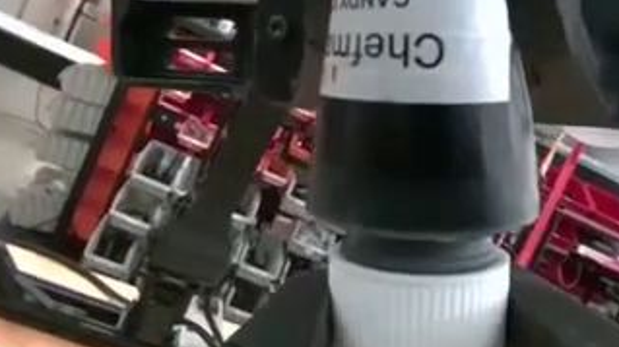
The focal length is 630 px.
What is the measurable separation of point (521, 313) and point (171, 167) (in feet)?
7.635

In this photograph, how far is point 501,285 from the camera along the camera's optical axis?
0.087 metres

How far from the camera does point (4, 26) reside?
145.13 inches

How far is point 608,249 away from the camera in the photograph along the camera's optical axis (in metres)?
3.657

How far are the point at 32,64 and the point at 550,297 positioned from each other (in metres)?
3.900

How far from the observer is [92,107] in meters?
2.553

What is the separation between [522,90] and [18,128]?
13.216 feet

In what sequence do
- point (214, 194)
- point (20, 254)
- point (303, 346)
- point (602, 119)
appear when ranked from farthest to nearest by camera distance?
point (20, 254)
point (214, 194)
point (602, 119)
point (303, 346)

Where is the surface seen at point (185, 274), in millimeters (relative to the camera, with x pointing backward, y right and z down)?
(-614, -119, 98)

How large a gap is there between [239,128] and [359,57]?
486 millimetres

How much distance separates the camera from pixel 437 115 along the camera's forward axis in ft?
0.262

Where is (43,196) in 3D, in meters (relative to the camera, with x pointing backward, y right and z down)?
(-2.570, -1.058, 0.094)

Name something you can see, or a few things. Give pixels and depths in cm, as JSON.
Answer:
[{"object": "white cap", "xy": [418, 309], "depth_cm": 8.1}]

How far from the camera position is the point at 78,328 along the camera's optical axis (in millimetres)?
610

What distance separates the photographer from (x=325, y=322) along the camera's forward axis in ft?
0.266

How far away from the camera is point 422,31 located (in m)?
0.080

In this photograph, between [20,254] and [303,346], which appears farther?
[20,254]

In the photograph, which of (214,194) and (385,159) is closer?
(385,159)
